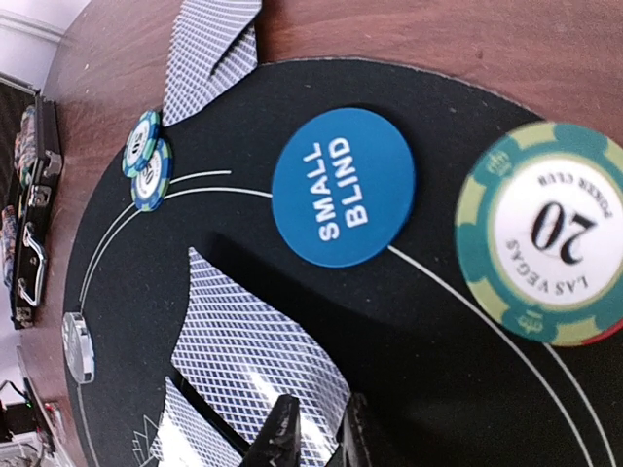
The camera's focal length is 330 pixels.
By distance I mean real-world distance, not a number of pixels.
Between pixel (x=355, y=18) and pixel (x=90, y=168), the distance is 0.237 meters.
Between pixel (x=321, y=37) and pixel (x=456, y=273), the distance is 0.096 meters.
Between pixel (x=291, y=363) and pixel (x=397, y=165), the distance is 0.067 meters.
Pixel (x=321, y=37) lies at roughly 0.111 meters from the camera.
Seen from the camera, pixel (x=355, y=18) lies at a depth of 0.104 meters.
